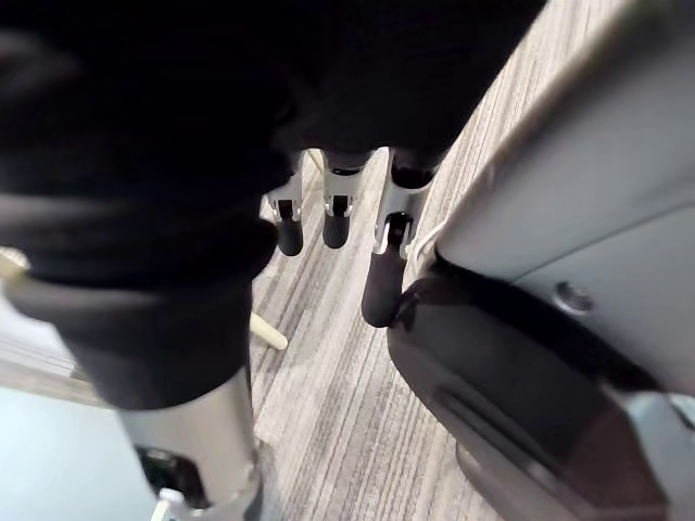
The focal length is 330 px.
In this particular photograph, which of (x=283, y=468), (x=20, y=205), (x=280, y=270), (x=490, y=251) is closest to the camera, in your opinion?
(x=20, y=205)

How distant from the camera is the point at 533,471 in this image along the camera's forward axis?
88 millimetres

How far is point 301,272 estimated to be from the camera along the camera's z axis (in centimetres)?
60.8

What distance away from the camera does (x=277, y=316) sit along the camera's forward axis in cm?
58.7

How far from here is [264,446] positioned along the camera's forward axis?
0.479m

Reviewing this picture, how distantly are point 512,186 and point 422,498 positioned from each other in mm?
397

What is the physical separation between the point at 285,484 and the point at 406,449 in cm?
17.6

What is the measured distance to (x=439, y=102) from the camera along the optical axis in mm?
65

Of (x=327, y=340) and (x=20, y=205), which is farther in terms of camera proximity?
(x=327, y=340)

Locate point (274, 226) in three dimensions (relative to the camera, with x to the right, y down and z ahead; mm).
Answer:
(-14, -10, 70)

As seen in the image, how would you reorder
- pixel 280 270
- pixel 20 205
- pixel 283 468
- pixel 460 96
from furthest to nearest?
pixel 280 270, pixel 283 468, pixel 460 96, pixel 20 205

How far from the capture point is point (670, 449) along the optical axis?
7.5cm

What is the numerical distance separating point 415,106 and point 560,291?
56 millimetres

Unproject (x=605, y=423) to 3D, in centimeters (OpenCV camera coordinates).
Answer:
(6.5, 3.7, 7.9)

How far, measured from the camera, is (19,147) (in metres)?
0.040

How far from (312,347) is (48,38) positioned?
0.505 meters

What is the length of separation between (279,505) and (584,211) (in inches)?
19.64

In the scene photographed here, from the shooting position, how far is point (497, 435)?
9.5cm

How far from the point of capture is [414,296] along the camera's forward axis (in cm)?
11.4

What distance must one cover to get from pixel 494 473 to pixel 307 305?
476 millimetres

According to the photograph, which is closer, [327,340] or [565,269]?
[565,269]

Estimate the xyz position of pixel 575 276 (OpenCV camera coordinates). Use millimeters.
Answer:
(53, 1, 74)

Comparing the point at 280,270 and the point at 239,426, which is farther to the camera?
the point at 280,270
